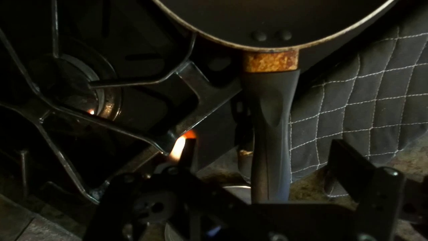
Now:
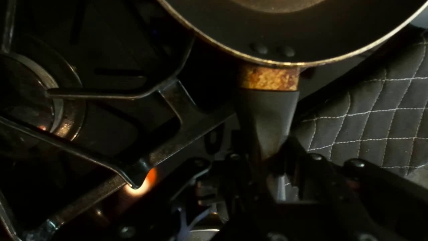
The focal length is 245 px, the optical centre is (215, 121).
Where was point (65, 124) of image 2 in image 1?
[107, 106]
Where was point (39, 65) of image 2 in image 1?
[81, 61]
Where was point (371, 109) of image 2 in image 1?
[385, 69]
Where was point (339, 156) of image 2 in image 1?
[352, 116]
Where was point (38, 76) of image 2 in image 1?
[81, 70]
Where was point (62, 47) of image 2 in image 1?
[96, 44]
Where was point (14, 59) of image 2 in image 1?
[62, 58]
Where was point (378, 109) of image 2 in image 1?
[393, 67]
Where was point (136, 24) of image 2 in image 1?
[150, 17]
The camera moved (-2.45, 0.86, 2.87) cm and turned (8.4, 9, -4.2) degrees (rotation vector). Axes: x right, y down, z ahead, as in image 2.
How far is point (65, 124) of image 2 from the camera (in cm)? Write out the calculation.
In image 1: (107, 106)
Lens distortion: small
Corrected for the turn = (107, 106) rotated by (-8.4, -9, 4.2) degrees = (57, 132)
Disparity in x = 57 - 65 = -8 px, too small to triangulate
Depth by eye ≈ 21.3 cm
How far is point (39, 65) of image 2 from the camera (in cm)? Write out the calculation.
In image 1: (81, 61)
Lens distortion: small
Corrected for the turn = (81, 61) rotated by (-8.4, -9, 4.2) degrees = (35, 82)
Disparity in y = 82 - 65 = 17 px
Pixels from centre = 82 - 121 = -39 px
Depth = (focal length × move down - pixels from centre × move ahead) / disparity = (245 × 0.86 - (-39) × 2.87) / 17 = (210.7 - (-111.93)) / 17 = 322.63 / 17 = 19.0 cm
